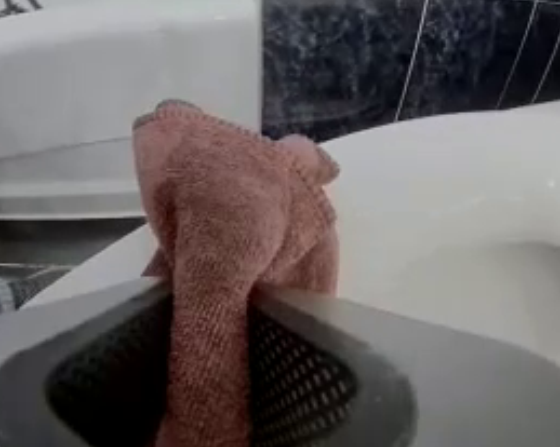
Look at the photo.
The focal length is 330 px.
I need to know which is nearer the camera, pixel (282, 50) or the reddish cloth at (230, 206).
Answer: The reddish cloth at (230, 206)
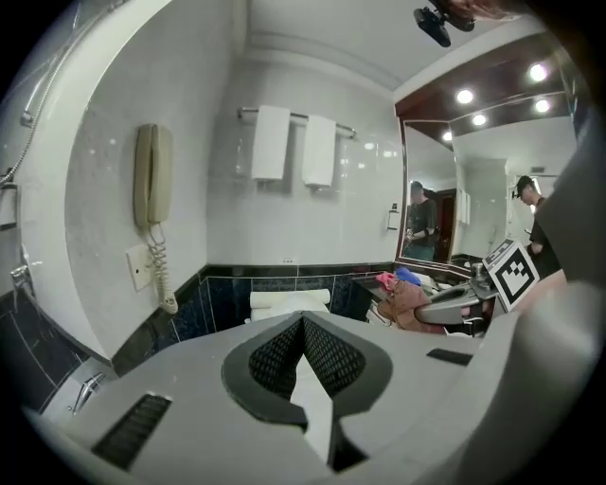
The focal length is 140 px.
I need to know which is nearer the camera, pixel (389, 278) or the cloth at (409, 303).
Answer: The cloth at (409, 303)
